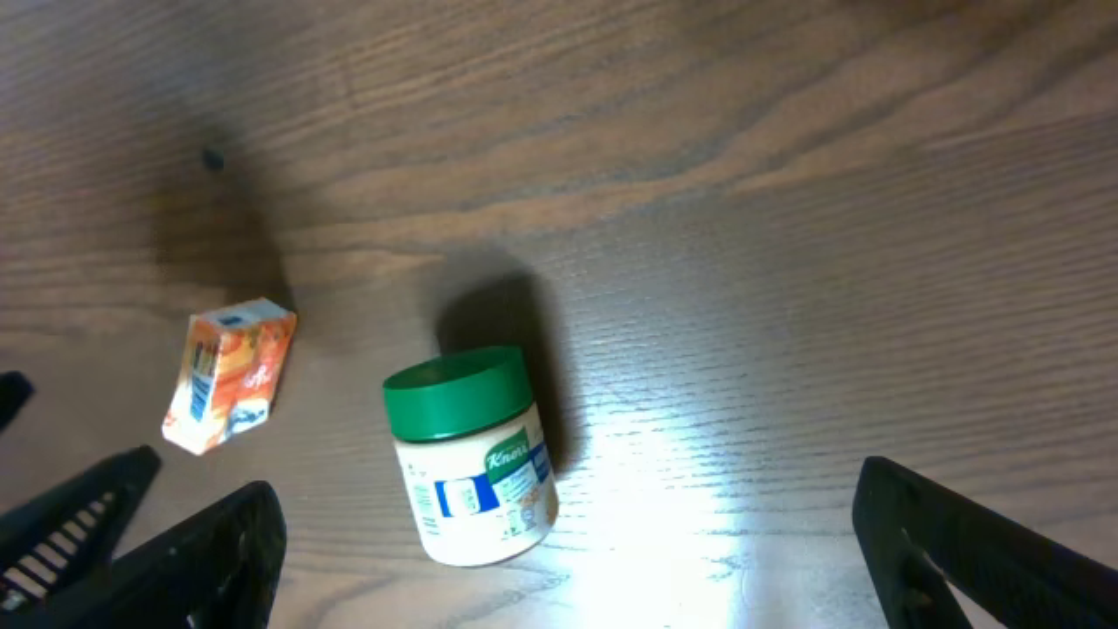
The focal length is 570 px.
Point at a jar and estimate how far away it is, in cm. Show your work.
Position in the image: (460, 404)
Edge pixels: (404, 475), (544, 440)
Size in the image = √((544 - 404)² + (475 - 440)²) = 144 px
Real size ≈ 6.2 cm
Distance from the camera = focal length · real size / size in the image = 570 · 6.2 / 144 = 24.5 cm
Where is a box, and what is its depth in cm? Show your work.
Position in the image: (238, 338)
Edge pixels: (206, 449), (248, 303)
Size in the image = √((248 - 206)² + (449 - 303)²) = 152 px
Real size ≈ 7.9 cm
Distance from the camera = focal length · real size / size in the image = 570 · 7.9 / 152 = 29.6 cm
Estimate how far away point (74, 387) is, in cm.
38.3
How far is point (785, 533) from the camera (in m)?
0.27
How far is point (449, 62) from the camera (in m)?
0.27
